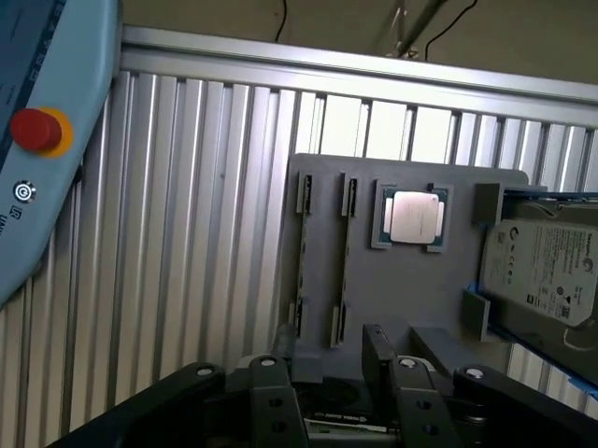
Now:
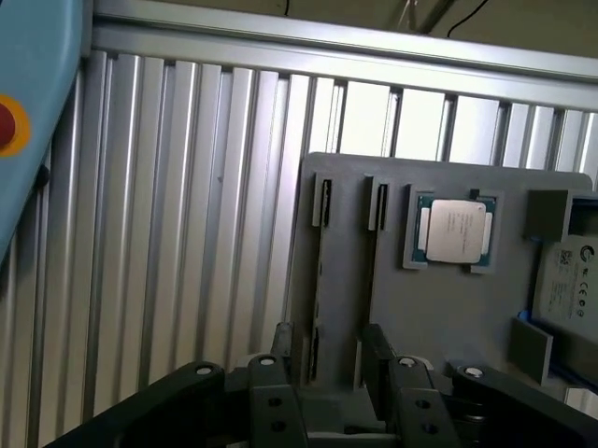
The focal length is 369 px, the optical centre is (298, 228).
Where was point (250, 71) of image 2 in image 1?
[247, 87]
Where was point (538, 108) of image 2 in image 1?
[484, 117]
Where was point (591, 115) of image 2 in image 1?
[528, 122]
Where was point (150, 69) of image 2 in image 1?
[165, 86]
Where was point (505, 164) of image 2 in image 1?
[457, 162]
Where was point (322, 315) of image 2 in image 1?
[305, 287]
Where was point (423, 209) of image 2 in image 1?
[387, 199]
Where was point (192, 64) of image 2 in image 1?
[200, 82]
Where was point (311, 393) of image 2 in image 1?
[297, 351]
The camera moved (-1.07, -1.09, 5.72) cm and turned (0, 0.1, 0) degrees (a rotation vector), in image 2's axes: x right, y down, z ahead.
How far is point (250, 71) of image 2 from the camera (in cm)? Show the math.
In image 1: (247, 87)
Lens distortion: small
Corrected for the turn = (247, 87) rotated by (0, -0.1, 0) degrees = (246, 87)
Shift in y = 87 - 71 = 16 px
Pixels from centre = 87 - 228 = -141 px
Depth = (focal length * move down - pixels from centre * move ahead) / shift = (369 * (-1.09) - (-141) * 5.72) / 16 = (-402.21 - (-806.52)) / 16 = 404.31 / 16 = 25.3 cm
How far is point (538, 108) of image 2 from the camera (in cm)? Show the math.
In image 1: (484, 117)
Lens distortion: small
Corrected for the turn = (484, 117) rotated by (0, -0.1, 0) degrees = (483, 117)
Shift in x = 483 - 538 = -55 px
Pixels from centre = 483 - 298 = 185 px
Depth = (focal length * move right - pixels from centre * move ahead) / shift = (369 * (-1.07) - 185 * 5.72) / (-55) = (-394.83 - 1058.2) / (-55) = -1453.03 / (-55) = 26.4 cm
